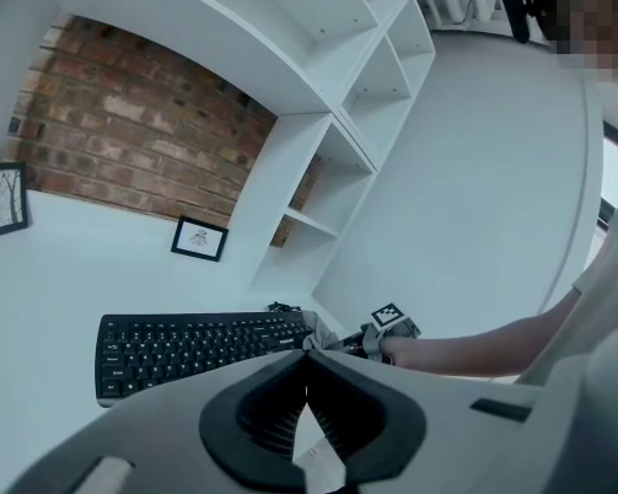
Question: Report the depth value at the spot at pixel (418, 306).
Answer: 681 mm

Question: So how far away from us is the spot at pixel (250, 184) in this picture?
Answer: 542 mm

Question: I'd like the distance from the camera to the spot at pixel (263, 134).
Answer: 596 mm

Question: i need the depth for the spot at pixel (450, 235)
Answer: 652 mm

Question: Depth estimate for the spot at pixel (348, 182), please.
Answer: 652 mm

Question: does the camera sit more than 1100 mm from the spot at pixel (251, 229)
Answer: no

